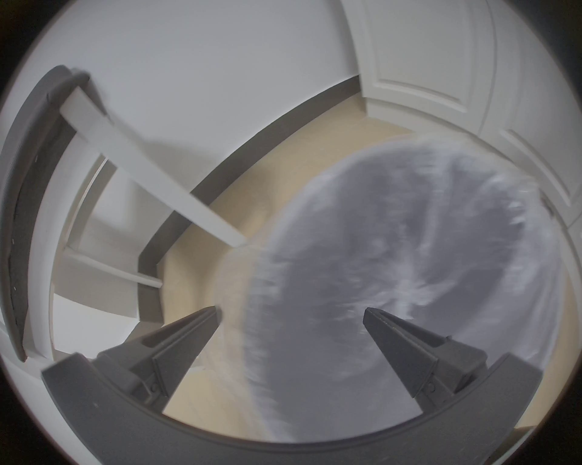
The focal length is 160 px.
What distance separates the spot at x=397, y=113 from the camera in mm? Leave out the unit.
379
Can you tell how far the spot at x=318, y=144 is from the camera in mm? Leave out the unit.
507
Am I right that the spot at x=238, y=301 is closer to the camera than the spot at x=325, y=163, or not?
yes
What is the distance between the spot at x=318, y=144 and the spot at x=167, y=140, measured point to point in mm? Leave out the unit.
498
